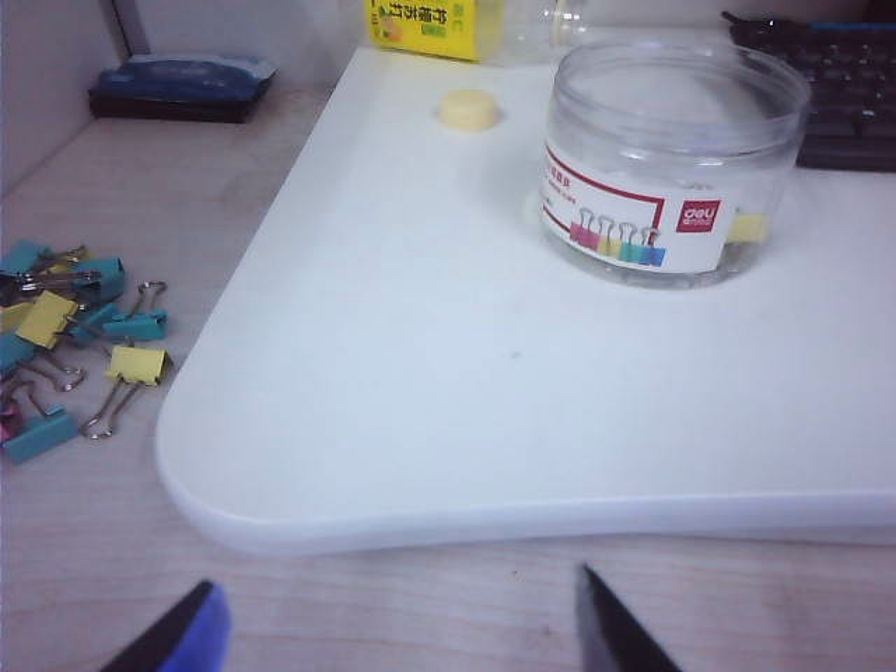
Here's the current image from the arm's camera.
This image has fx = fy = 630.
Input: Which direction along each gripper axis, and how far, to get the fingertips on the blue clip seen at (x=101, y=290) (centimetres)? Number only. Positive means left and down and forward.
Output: 18, 6, 24
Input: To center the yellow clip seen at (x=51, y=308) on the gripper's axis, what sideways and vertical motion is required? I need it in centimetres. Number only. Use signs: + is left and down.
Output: 19, 6
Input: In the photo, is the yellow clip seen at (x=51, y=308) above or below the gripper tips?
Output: Above.
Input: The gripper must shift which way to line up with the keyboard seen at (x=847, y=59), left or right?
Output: right
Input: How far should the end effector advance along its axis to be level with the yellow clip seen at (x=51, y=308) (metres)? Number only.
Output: 0.21
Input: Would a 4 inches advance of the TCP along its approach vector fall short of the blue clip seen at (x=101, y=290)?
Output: Yes.
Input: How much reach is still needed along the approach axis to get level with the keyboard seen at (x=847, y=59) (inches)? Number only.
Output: 13
